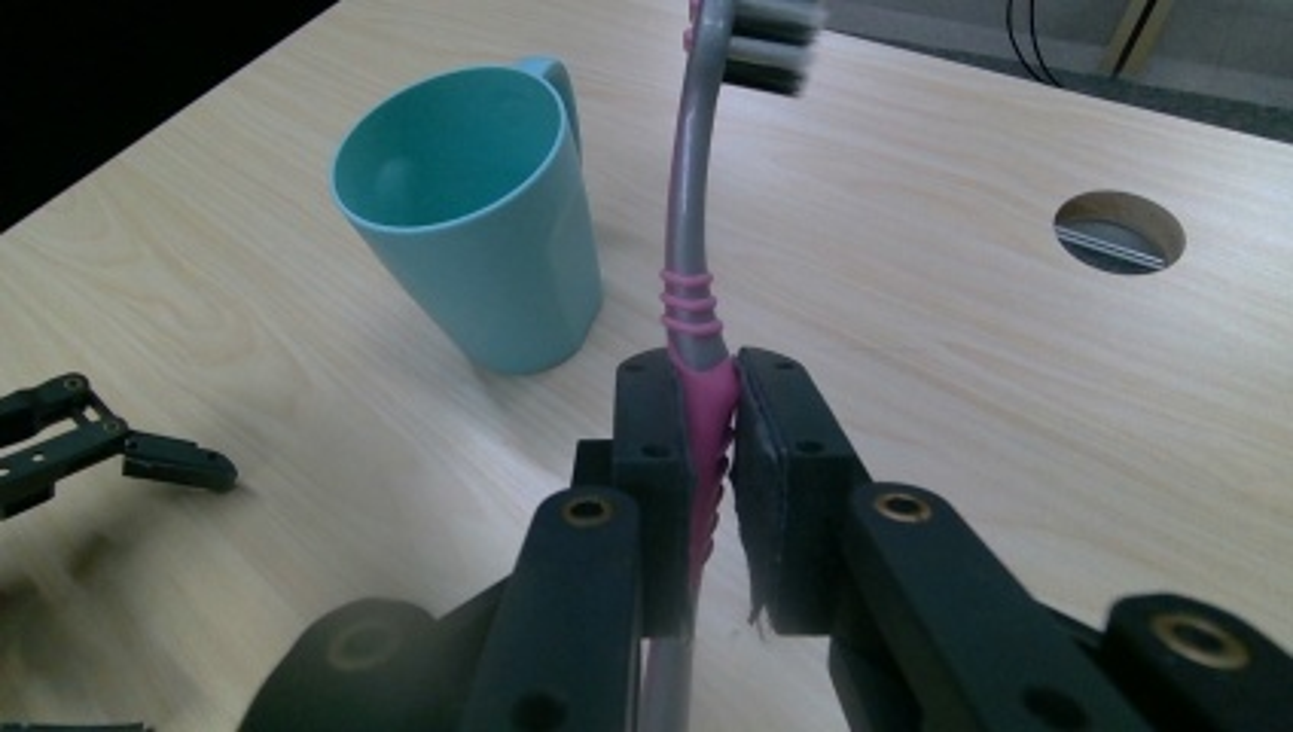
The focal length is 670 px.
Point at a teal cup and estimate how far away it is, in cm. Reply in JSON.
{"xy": [458, 196], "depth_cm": 29.2}
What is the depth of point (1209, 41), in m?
1.158
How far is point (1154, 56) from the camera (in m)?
1.212
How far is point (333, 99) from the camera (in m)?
0.442
